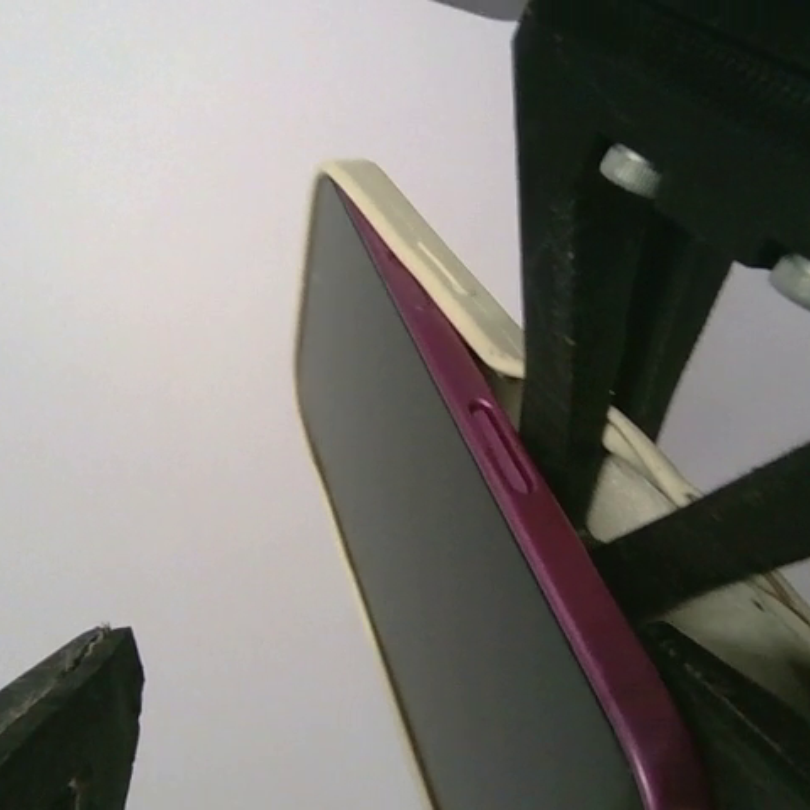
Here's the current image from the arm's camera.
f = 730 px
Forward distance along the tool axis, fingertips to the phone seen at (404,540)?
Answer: Close to 4.1 centimeters.
